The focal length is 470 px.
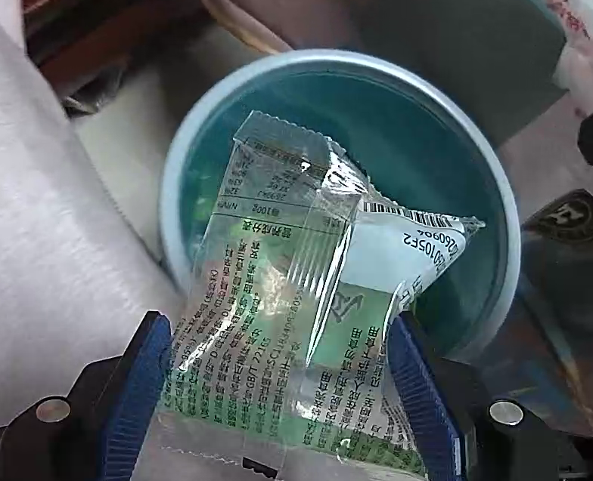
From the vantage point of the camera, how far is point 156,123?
74.5 cm

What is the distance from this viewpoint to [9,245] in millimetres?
158

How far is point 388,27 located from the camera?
0.331 m

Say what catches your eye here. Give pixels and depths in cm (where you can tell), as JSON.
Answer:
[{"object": "teal trash bin", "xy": [441, 140], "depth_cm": 33.4}, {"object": "clear green-printed snack wrapper", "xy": [312, 291]}]

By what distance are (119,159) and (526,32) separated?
2.087ft

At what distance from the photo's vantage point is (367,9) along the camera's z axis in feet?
1.088

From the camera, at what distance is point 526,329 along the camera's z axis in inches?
17.83

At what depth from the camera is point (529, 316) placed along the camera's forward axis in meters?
0.438

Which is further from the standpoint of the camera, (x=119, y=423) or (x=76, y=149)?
(x=76, y=149)

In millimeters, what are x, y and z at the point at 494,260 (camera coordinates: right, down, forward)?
(137, 15, 302)

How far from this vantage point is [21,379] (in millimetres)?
144

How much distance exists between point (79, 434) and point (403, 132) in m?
0.332

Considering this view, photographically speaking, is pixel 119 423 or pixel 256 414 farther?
pixel 256 414

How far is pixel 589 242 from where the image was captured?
34.1cm

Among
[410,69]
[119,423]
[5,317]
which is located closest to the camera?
[119,423]

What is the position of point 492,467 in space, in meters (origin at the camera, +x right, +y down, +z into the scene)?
(0.033, 0.039, 0.067)

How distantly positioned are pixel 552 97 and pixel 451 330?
17.0 centimetres

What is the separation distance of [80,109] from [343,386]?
73.9cm
